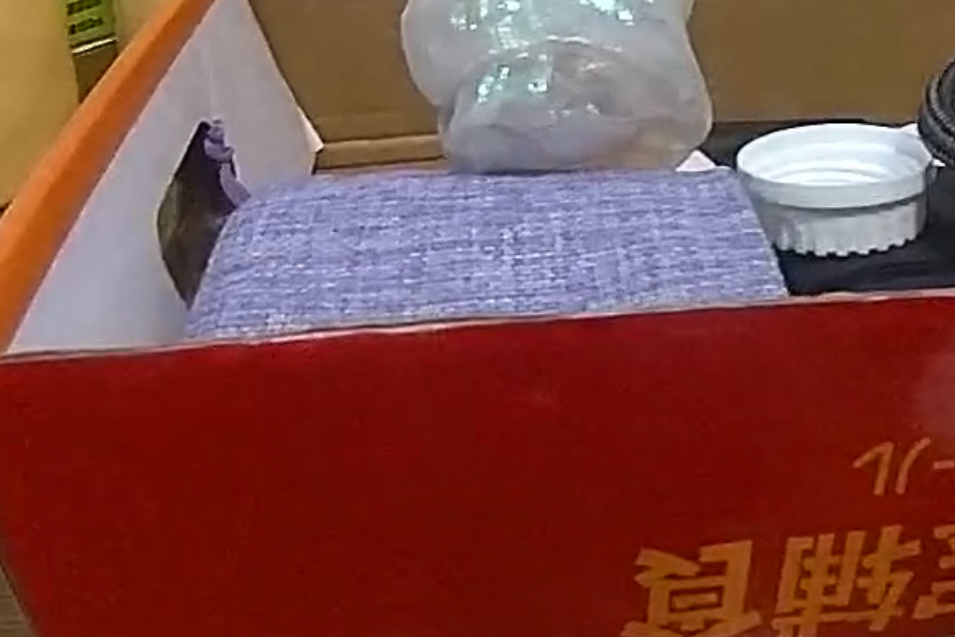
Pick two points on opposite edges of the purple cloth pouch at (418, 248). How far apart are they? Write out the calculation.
True span ≈ 9.7 cm
Opposite edges: (204, 264), (758, 224)
Span in the image = sqrt((758 - 204)^2 + (264 - 224)^2) = 555 px
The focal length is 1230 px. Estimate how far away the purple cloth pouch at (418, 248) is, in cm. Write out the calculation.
Distance from the camera = focal length * true span / span in the image = 1230 * 9.7 / 555 = 21.5 cm
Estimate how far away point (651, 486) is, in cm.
15.8
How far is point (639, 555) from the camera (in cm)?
16.5
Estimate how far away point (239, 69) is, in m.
0.30
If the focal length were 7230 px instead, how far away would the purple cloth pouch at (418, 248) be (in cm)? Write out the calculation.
Distance from the camera = focal length * true span / span in the image = 7230 * 9.7 / 555 = 126.4 cm
